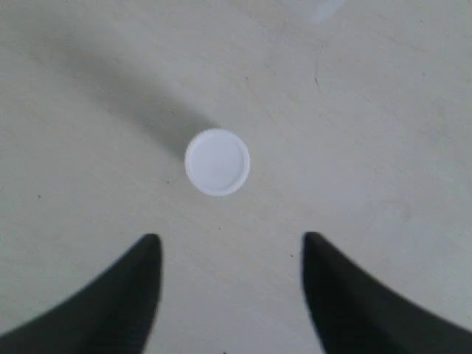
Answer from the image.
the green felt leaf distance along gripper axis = not in the image
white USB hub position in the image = not in the image
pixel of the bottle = (217, 161)
